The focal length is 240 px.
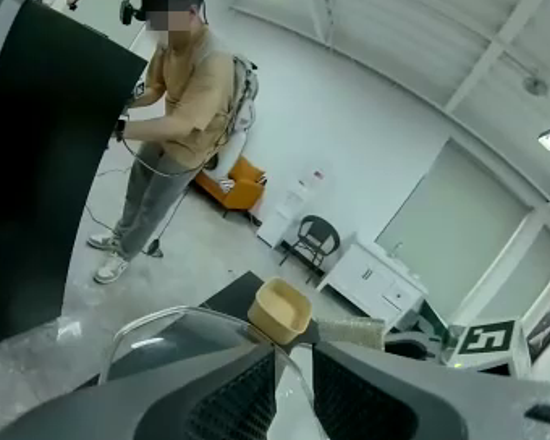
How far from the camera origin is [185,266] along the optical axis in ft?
5.775

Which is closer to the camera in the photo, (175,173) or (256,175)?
(175,173)

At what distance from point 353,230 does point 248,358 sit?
3.219 metres

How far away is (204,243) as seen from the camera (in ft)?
7.351

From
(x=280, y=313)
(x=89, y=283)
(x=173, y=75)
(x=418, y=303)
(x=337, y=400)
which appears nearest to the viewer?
(x=337, y=400)

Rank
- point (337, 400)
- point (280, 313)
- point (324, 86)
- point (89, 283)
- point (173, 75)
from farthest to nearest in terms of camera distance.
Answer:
1. point (324, 86)
2. point (89, 283)
3. point (173, 75)
4. point (280, 313)
5. point (337, 400)

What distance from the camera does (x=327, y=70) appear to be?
321.2cm

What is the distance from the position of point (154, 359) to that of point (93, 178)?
2.123ft

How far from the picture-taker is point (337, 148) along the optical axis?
10.457ft

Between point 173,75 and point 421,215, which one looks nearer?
point 173,75

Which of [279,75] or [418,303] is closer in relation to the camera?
[418,303]

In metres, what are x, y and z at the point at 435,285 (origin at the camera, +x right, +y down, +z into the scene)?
(2.172, 0.894, 2.839)

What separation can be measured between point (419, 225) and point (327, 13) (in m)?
3.138

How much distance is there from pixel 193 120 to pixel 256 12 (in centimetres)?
399.7

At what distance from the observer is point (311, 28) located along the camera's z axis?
3.119 meters

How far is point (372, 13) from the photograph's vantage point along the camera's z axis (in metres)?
2.182

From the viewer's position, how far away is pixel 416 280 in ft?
8.634

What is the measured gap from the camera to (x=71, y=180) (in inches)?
23.49

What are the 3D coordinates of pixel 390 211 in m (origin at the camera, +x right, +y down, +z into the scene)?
(1.520, -0.122, 2.999)

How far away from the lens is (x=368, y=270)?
8.750 ft

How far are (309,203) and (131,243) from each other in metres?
2.411

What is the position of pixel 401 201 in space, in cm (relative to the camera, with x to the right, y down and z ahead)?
(166.6, -25.2, 295.3)

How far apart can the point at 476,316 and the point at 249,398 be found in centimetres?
397.6
